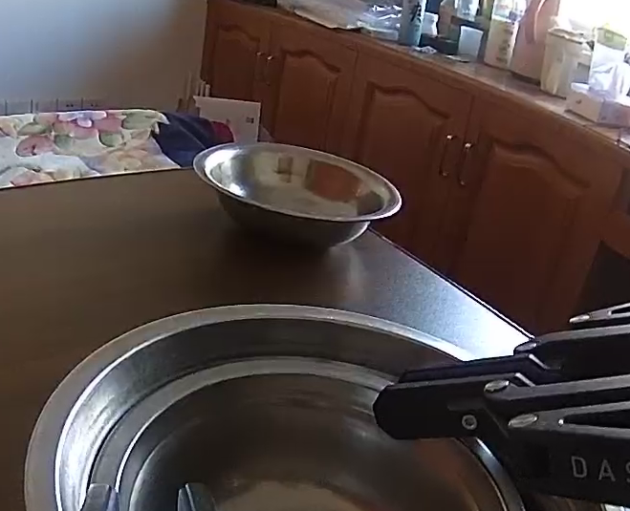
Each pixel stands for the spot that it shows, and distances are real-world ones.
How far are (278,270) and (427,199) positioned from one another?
1.258 meters

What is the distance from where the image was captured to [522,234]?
142.7cm

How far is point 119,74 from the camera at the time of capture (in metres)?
2.185

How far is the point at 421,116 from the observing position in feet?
5.309

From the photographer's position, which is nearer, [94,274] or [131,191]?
[94,274]

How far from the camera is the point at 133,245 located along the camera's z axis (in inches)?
16.05

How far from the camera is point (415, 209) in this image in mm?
1671

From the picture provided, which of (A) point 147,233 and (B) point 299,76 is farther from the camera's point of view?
(B) point 299,76

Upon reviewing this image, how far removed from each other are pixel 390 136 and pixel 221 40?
2.658 ft

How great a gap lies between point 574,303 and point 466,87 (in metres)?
0.505

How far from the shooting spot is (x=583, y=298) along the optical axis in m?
1.329

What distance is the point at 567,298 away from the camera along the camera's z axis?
4.419 feet

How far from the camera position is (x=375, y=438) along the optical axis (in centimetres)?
21.7

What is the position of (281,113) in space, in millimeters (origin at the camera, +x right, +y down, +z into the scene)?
(-87, -410, 2038)

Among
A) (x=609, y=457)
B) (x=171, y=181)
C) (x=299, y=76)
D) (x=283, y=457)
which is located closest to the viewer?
(x=609, y=457)

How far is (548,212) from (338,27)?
30.24 inches

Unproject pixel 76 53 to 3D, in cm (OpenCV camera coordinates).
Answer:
(-71.2, -64.6, 207.1)

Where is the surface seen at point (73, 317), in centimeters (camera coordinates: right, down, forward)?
(-11.5, 2.9, 32.6)

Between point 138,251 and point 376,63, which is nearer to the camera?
point 138,251

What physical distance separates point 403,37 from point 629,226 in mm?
776

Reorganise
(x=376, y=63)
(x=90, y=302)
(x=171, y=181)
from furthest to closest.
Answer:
1. (x=376, y=63)
2. (x=171, y=181)
3. (x=90, y=302)

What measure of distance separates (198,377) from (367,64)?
1622mm

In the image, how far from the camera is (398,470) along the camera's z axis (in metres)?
0.213
